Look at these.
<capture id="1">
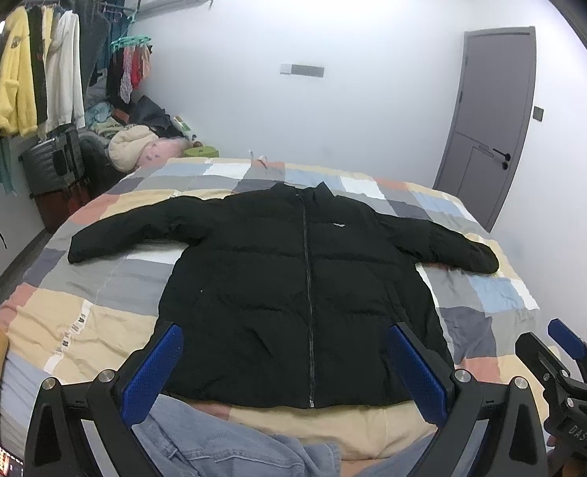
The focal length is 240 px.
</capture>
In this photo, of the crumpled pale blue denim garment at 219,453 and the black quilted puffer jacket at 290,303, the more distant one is the black quilted puffer jacket.
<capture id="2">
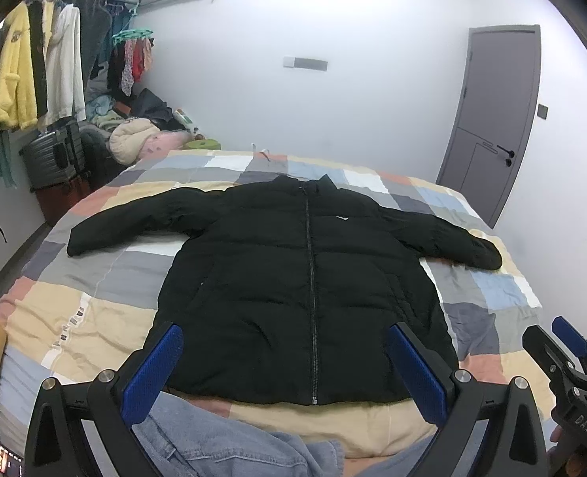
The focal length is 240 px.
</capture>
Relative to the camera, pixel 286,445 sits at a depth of 214 mm.
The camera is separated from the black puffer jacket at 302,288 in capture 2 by 464 mm.
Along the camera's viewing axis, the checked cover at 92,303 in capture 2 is 386 mm out.
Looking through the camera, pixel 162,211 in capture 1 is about 600 mm away.
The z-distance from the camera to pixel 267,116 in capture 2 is 1814 mm.
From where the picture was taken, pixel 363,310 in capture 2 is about 421 mm away.
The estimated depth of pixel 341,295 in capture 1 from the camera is 475 mm.
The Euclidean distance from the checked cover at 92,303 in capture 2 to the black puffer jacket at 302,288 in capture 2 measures 467 mm.
